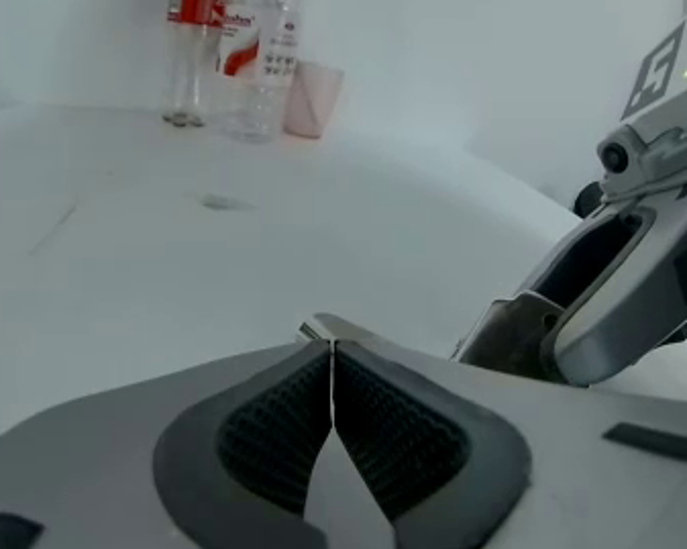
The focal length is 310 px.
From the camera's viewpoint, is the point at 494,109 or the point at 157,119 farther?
the point at 494,109

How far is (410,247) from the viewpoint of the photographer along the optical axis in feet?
0.793

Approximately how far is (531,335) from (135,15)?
1.502 feet

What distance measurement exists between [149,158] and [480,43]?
22.96 inches

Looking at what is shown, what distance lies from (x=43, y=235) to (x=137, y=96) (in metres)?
0.272

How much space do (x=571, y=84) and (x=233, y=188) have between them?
0.951 meters

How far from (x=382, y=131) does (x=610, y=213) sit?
0.423 m

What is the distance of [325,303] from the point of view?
17.1cm

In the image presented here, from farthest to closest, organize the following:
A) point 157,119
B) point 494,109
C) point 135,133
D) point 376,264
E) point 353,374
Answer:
point 494,109 > point 157,119 > point 135,133 > point 376,264 > point 353,374

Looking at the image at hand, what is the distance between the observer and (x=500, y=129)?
0.621 meters

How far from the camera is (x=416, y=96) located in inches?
18.54

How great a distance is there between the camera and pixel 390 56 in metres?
0.397

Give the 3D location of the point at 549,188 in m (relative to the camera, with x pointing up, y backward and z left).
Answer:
(0.258, -0.922, -0.710)

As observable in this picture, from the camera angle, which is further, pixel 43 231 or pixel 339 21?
pixel 339 21

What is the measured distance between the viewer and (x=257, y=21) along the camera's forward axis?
23.1 centimetres

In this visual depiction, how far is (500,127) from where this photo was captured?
0.616 m

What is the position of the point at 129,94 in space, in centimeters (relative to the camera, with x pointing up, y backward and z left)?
(21.0, -29.0, 27.1)

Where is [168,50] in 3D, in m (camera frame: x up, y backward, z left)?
(0.243, -0.255, 0.202)

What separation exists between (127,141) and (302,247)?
216 millimetres

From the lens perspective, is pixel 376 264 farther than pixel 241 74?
No

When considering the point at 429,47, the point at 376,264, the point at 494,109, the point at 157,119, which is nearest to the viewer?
the point at 376,264

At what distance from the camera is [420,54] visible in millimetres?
415

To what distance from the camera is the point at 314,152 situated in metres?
0.357
